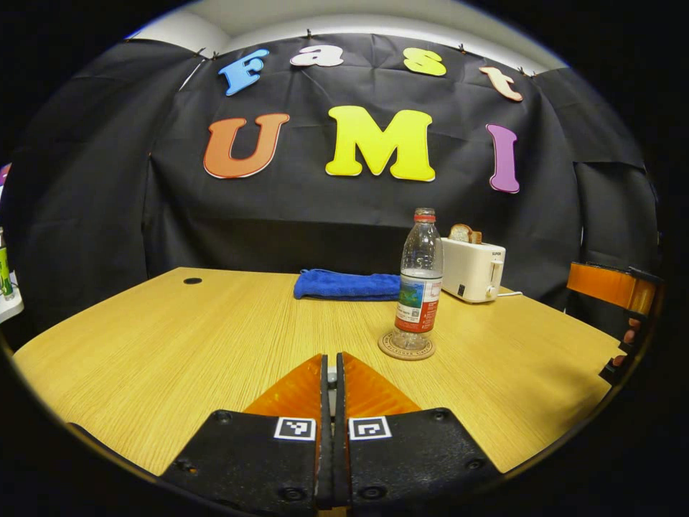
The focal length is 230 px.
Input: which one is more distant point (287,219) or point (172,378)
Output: point (287,219)
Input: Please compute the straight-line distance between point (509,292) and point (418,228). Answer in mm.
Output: 552
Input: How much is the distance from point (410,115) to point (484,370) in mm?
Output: 804
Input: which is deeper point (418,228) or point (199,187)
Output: point (199,187)
